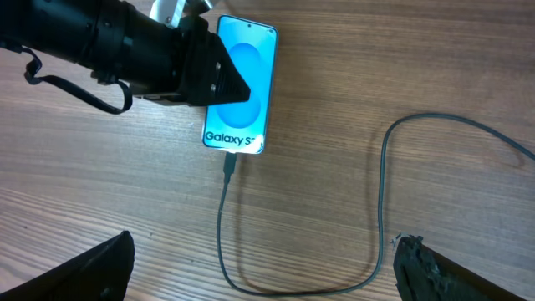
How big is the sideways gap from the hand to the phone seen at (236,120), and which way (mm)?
33 mm to the left
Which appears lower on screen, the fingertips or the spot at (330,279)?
the spot at (330,279)
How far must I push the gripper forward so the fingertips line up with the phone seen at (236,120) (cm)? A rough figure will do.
22 cm
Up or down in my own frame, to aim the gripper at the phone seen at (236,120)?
down
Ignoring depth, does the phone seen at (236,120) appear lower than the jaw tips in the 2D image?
no
